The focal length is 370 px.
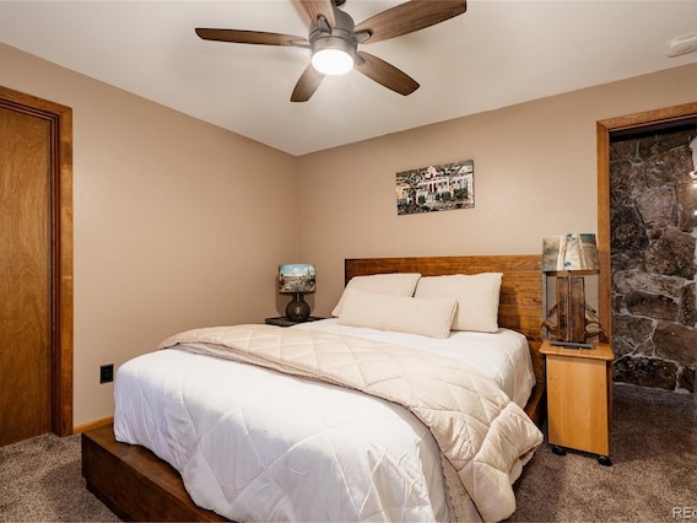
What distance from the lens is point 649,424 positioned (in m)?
2.47

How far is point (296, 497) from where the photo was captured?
1.06 meters

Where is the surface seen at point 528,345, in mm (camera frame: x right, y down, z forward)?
(1335, 622, 2667)

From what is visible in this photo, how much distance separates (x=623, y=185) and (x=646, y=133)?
47 centimetres

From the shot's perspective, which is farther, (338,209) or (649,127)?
(338,209)

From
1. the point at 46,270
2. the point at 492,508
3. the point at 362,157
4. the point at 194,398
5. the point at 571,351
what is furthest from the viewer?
the point at 362,157

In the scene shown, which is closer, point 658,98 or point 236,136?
point 658,98

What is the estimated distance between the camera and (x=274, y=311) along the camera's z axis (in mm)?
3992

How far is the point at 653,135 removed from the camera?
3213 millimetres

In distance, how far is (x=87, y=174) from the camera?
2.58 m

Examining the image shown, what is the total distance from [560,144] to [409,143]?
4.20ft

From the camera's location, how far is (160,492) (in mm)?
1402

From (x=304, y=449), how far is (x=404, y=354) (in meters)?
0.68

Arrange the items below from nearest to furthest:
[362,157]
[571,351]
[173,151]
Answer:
1. [571,351]
2. [173,151]
3. [362,157]

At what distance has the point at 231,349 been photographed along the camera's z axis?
1.73m

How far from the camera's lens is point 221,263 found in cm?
345

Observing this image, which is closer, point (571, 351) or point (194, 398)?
point (194, 398)

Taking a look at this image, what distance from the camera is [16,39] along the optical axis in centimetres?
220

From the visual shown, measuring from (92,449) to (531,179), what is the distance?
3253 millimetres

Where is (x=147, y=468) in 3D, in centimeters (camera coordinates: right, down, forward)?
(-82, 85, 152)

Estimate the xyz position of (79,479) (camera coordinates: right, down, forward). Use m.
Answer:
(-1.40, 1.13, 1.95)

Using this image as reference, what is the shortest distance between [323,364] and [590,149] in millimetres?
2544

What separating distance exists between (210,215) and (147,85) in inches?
43.4
